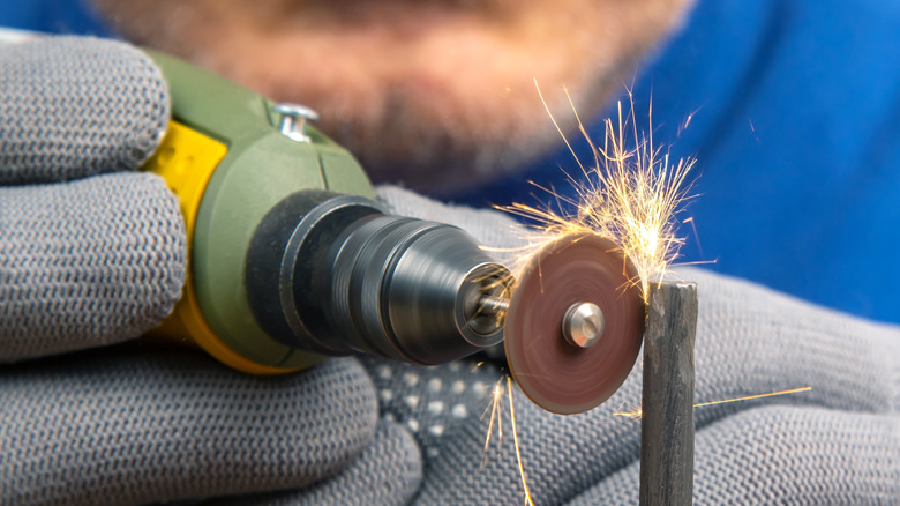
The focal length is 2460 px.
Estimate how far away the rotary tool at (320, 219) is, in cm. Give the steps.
Edges: (145, 168), (504, 306)
Real size across the line of sight ≈ 5.4 cm
Size in pixels = sqrt((504 - 145)^2 + (306 - 168)^2) = 385 px
Depth = focal length * real size / size in pixels = 2460 * 5.4 / 385 = 34.5 cm
